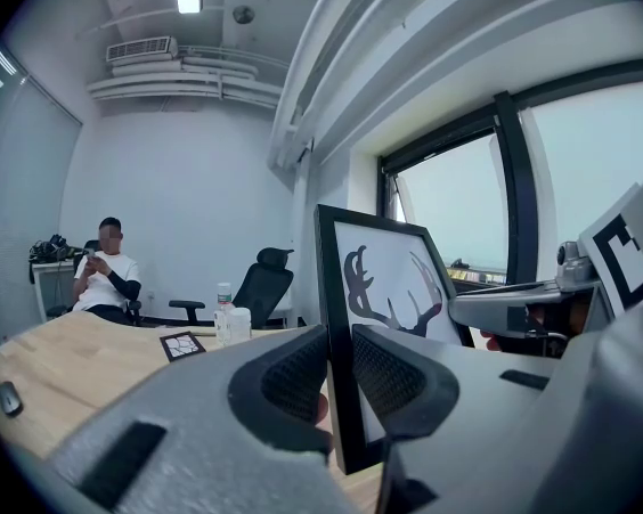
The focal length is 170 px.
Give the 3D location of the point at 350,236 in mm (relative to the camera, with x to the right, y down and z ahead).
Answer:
(25, -18, 145)

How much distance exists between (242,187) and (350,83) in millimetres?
1550

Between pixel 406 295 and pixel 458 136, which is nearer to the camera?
pixel 406 295

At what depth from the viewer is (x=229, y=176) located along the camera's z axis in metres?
1.76

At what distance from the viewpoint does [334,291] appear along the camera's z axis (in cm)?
12.2

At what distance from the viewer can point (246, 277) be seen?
4.247 ft

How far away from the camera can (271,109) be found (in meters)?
1.83

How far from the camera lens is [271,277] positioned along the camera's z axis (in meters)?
1.13

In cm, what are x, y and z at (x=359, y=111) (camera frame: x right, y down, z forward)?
(25.4, -103.5, 94.9)

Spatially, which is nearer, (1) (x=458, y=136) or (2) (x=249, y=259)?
(1) (x=458, y=136)

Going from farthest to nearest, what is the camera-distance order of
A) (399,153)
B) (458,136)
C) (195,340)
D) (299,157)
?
(299,157), (399,153), (458,136), (195,340)

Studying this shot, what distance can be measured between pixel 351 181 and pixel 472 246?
36.03 inches

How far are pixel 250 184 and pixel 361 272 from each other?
213.0 cm

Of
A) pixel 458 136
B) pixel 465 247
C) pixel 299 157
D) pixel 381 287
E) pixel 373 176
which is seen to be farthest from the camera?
pixel 299 157

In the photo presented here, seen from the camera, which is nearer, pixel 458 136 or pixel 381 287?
pixel 381 287

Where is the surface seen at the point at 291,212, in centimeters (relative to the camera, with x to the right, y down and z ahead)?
(-38.4, -55.5, 209.6)

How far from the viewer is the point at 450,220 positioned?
926 mm

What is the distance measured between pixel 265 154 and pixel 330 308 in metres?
2.32

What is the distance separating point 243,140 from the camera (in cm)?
176.7

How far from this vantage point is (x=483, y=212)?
28.00 inches

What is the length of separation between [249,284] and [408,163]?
140.4 cm

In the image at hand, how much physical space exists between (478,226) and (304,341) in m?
1.17

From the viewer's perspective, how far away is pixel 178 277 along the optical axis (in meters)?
1.62
